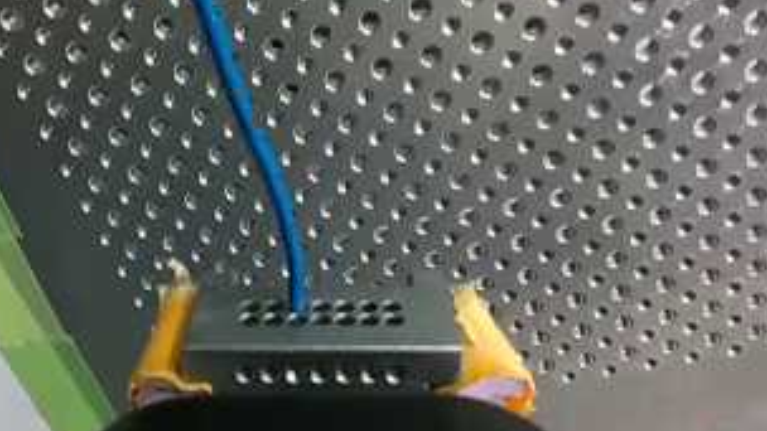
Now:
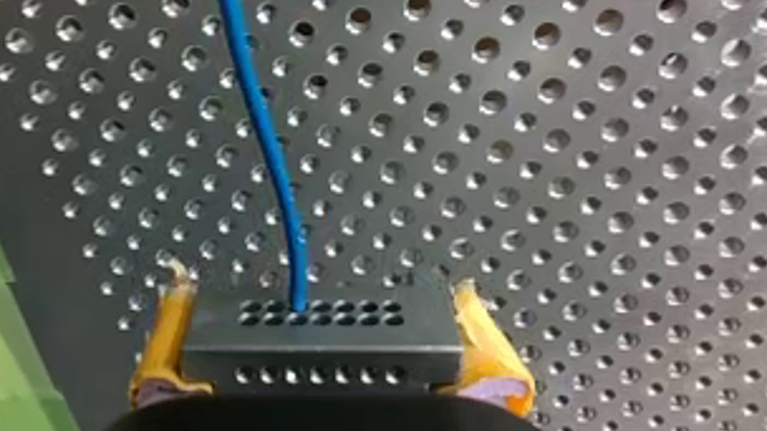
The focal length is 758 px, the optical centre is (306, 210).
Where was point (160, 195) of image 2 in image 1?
[144, 153]
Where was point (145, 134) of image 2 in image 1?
[127, 98]
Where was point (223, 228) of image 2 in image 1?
[203, 180]
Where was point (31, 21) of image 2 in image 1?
[19, 1]
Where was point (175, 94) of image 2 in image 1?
[151, 61]
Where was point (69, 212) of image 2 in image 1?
[65, 172]
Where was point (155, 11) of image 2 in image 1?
out of view
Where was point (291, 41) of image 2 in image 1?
[249, 8]
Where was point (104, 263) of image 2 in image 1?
[100, 217]
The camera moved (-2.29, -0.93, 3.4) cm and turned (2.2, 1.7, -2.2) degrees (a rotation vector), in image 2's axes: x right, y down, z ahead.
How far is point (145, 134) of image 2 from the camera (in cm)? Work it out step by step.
Same point in image 1: (127, 98)
Lens distortion: small
Corrected for the turn = (127, 98) rotated by (-2.2, -1.7, 2.2) degrees = (108, 120)
Disparity in x = 108 - 145 = -37 px
Pixels from centre = 108 - 306 = -198 px
Depth = (focal length * move right - pixels from centre * move ahead) / disparity = (758 * (-2.29) - (-198) * 3.4) / (-37) = (-1735.82 - (-673.2)) / (-37) = -1062.62 / (-37) = 28.7 cm
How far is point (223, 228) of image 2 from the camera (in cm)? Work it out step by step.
Same point in image 1: (203, 180)
Lens distortion: small
Corrected for the turn = (203, 180) rotated by (-2.2, -1.7, 2.2) degrees = (181, 205)
Disparity in x = 181 - 223 = -42 px
Pixels from centre = 181 - 306 = -125 px
Depth = (focal length * move right - pixels from centre * move ahead) / disparity = (758 * (-2.29) - (-125) * 3.4) / (-42) = (-1735.82 - (-425)) / (-42) = -1310.82 / (-42) = 31.2 cm
